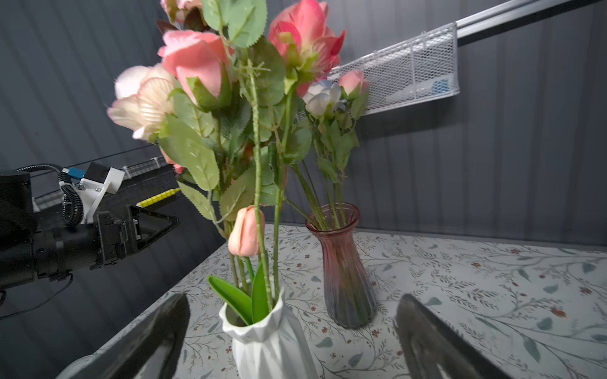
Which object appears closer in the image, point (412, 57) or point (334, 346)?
point (334, 346)

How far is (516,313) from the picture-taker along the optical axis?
36.2 centimetres

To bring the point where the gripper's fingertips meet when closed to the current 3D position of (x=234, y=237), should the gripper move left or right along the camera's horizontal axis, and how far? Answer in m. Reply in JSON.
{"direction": "left", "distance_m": 0.051}

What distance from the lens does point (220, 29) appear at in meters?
0.171

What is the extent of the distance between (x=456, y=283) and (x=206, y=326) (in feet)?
1.875

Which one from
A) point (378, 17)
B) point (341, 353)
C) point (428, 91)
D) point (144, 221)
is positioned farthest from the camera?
point (378, 17)

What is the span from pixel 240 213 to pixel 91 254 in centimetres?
24.3

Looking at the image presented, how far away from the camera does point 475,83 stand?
1.471 ft

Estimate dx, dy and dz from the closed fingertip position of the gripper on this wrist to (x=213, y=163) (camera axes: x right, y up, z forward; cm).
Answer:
(-6.9, 6.8, 9.5)

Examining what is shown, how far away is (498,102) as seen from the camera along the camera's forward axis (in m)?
0.442

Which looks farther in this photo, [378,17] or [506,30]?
[378,17]

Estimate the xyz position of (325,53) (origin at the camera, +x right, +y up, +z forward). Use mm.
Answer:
(32, 119, 207)

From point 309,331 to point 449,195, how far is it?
0.472 m

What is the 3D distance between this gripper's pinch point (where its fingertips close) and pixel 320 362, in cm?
37.9

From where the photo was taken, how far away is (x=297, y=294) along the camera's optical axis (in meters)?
0.532

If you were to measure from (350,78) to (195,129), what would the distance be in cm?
32.0

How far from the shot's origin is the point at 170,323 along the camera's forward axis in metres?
0.077

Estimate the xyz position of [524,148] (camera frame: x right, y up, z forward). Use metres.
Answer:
(0.491, 0.072, 0.449)

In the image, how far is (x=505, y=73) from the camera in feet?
1.381

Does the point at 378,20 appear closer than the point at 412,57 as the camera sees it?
No

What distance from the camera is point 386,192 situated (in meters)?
0.646

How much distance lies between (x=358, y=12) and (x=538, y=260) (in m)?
0.639

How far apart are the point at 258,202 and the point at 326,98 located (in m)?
0.248

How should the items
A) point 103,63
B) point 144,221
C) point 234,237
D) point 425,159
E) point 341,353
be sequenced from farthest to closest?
point 103,63, point 425,159, point 341,353, point 144,221, point 234,237

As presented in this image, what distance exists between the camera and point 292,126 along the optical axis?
215mm

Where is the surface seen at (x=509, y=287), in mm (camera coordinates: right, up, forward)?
(412, -183, 403)

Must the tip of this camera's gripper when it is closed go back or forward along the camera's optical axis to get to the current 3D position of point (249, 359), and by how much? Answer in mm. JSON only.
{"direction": "forward", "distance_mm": 108}
